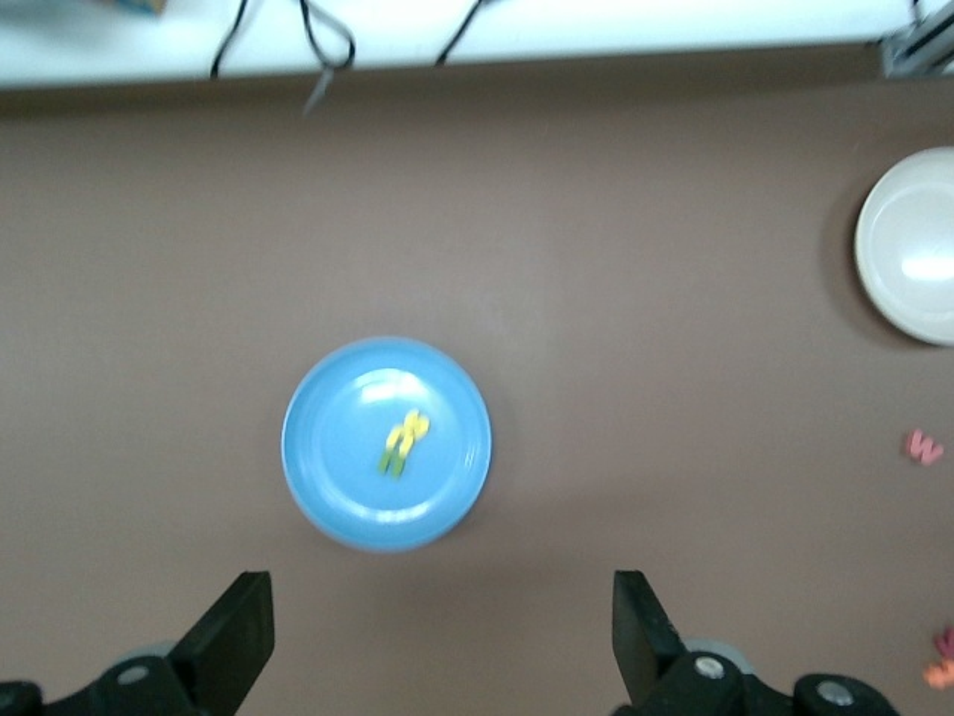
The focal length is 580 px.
fingertip approach offset of the blue plate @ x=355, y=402 (cm): 40
the blue plate side relative to gripper (left/right): left
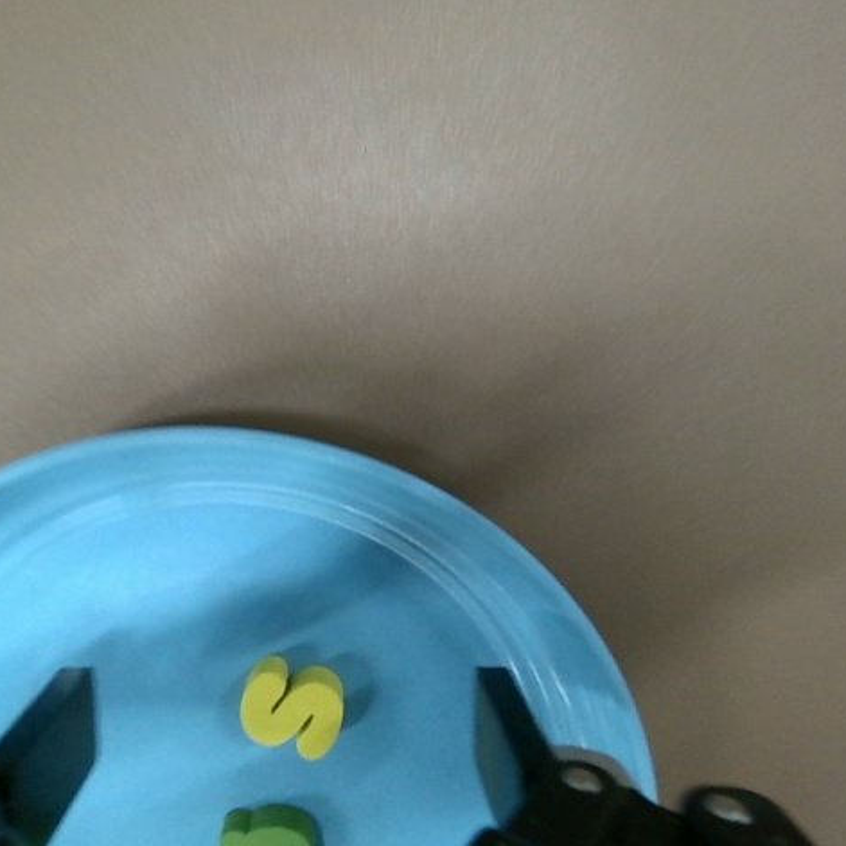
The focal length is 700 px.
the blue plate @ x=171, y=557 side relative to gripper (left/right): left
